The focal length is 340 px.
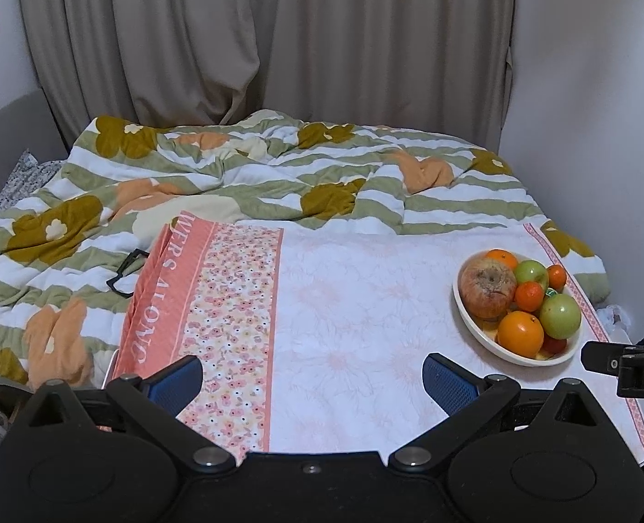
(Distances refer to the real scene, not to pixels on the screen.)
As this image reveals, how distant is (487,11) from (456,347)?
1.513 meters

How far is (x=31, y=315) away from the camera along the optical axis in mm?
608

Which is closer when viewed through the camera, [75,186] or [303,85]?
[75,186]

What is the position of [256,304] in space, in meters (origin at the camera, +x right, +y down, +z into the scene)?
(-0.082, 0.054, 0.420)

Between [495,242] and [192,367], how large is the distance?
54.0cm

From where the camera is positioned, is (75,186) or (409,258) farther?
(75,186)

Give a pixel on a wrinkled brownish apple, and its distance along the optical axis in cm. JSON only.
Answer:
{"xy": [488, 287], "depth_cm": 36.5}

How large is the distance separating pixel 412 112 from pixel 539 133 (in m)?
0.610

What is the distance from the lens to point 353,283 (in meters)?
0.452

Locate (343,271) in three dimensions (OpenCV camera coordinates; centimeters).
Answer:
(3.0, 1.3, 47.1)

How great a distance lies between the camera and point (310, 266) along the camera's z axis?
0.476 meters

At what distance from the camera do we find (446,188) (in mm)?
1027

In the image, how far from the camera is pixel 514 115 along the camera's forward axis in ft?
4.112

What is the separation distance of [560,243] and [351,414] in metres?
0.686

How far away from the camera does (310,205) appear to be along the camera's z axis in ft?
2.929

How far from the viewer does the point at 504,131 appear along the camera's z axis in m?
1.361

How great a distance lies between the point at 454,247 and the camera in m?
0.519

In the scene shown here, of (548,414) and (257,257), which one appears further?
(257,257)
